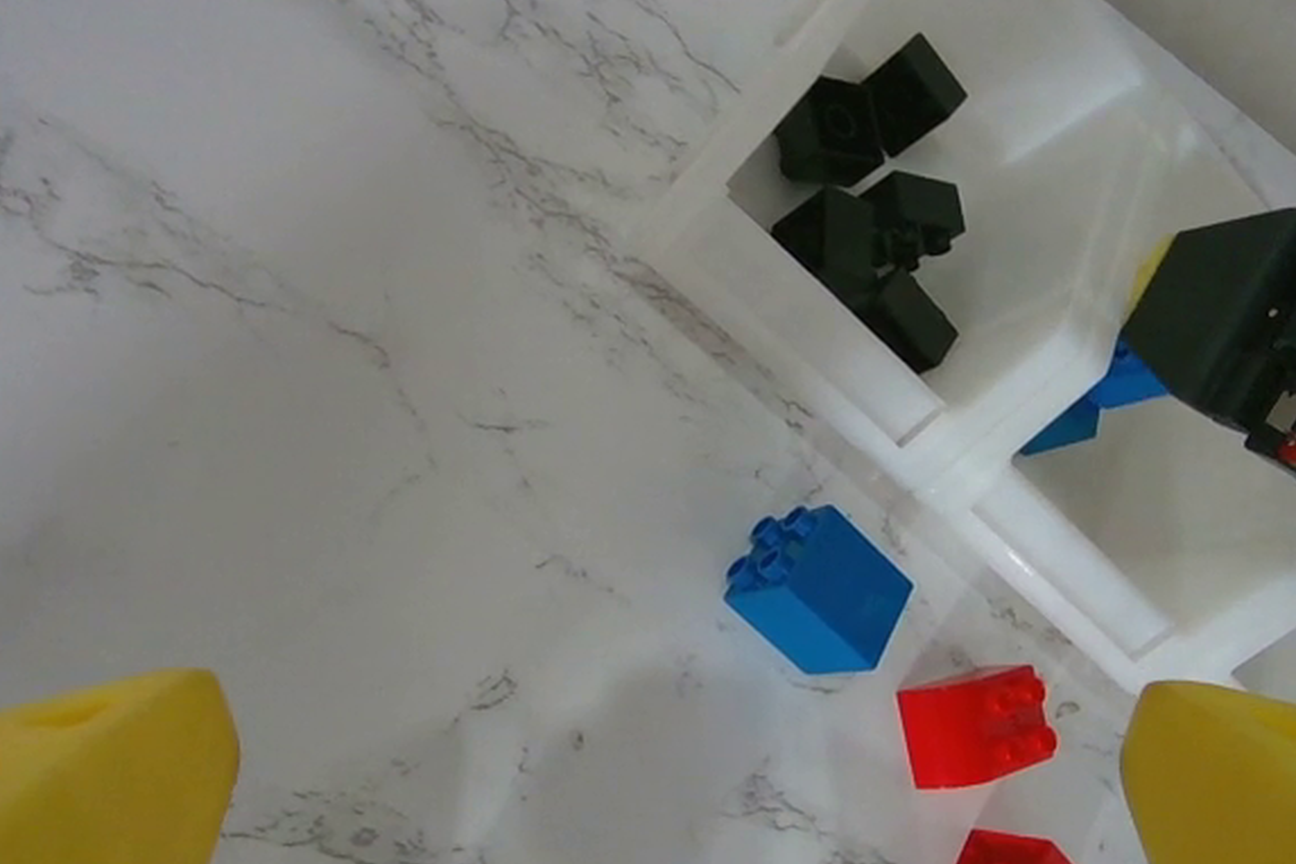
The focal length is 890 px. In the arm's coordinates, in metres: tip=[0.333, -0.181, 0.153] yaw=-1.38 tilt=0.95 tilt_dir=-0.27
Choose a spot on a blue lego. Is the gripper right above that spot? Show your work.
Blue lego: at (815, 586)
Spot straight below the gripper: (367, 720)
Gap right in the image ≈ 0.111 m
Gap up in the image ≈ 0.037 m
Image right, in the arm's axes = (cos(yaw), sin(yaw)) = (cos(-1.38), sin(-1.38)) = (0.190, -0.982)
Image up, in the arm's axes = (-sin(yaw), cos(yaw)) = (0.982, 0.190)
Move = gap right * image right + gap up * image up = 0.111 * (0.190, -0.982) + 0.037 * (0.982, 0.190) = (0.057, -0.102) m
Goal = tip + move = (0.333, -0.181) + (0.057, -0.102) = (0.390, -0.283) m
Distance to move = sqrt(0.057^2 + (-0.102)^2) = 0.117 m
Lined up (within 0.02 m)? 0.117 >= 0.02, so no
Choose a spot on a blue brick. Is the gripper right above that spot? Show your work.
Blue brick: at (1127, 383)
Spot straight below the gripper: (367, 720)
Gap right in the image ≈ 0.236 m
Gap up in the image ≈ 0.116 m
Image right, in the arm's axes = (cos(yaw), sin(yaw)) = (cos(-1.38), sin(-1.38)) = (0.190, -0.982)
Image up, in the arm's axes = (-sin(yaw), cos(yaw)) = (0.982, 0.190)
Move = gap right * image right + gap up * image up = 0.236 * (0.190, -0.982) + 0.116 * (0.982, 0.190) = (0.159, -0.210) m
Goal = tip + move = (0.333, -0.181) + (0.159, -0.210) = (0.492, -0.391) m
Distance to move = sqrt(0.159^2 + (-0.210)^2) = 0.263 m
Lined up (within 0.02 m)? 0.263 >= 0.02, so no
